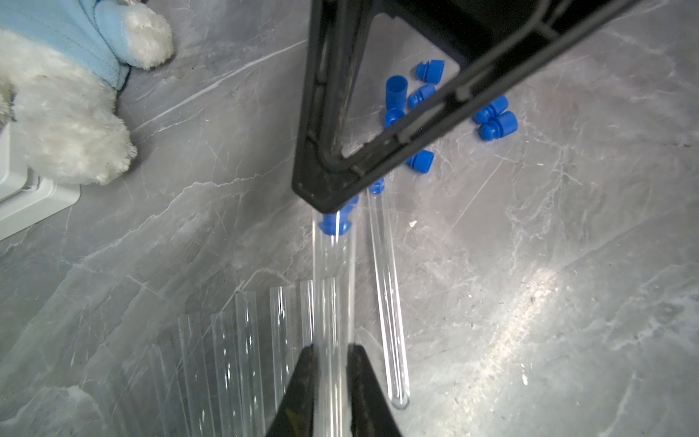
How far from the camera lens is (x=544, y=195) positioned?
17.5 cm

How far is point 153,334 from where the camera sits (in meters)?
0.208

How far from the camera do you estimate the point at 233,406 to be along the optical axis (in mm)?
184

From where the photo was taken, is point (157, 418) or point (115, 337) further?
point (115, 337)

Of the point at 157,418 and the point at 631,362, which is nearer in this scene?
the point at 631,362

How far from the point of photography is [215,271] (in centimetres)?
21.0

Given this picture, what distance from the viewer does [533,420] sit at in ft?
0.496

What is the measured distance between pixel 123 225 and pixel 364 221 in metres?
0.234

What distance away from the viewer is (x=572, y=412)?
0.487 ft

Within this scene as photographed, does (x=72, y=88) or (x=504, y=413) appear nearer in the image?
(x=504, y=413)

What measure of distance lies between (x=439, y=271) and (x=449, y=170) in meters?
0.074

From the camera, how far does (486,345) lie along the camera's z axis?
163 mm

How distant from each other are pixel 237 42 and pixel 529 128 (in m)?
0.286

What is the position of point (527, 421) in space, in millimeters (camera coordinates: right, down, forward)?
(116, 118, 152)

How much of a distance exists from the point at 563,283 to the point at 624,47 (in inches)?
6.96

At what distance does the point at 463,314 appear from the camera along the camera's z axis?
0.556 feet

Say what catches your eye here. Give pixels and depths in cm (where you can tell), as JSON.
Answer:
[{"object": "marble table", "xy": [529, 264], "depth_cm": 16.8}, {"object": "test tube", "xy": [332, 295]}]

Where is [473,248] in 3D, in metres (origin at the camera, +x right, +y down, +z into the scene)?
(0.096, 0.020, 0.177)
